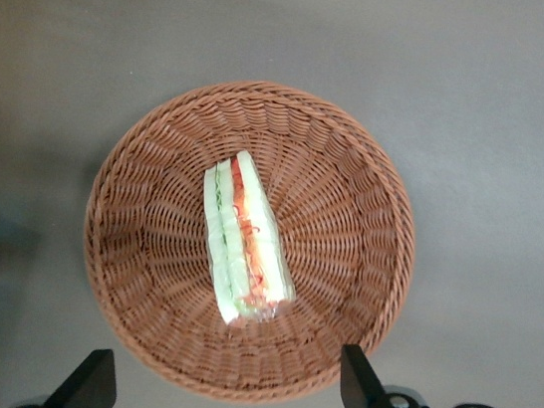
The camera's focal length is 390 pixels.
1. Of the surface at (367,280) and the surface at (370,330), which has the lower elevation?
surface at (367,280)
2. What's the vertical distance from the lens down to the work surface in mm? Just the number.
387
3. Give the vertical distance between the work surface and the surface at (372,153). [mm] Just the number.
57
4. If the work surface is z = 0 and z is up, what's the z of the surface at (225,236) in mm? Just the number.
92
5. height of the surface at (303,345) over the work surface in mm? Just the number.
23
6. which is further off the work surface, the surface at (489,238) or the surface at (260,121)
surface at (260,121)
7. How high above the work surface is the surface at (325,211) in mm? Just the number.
17
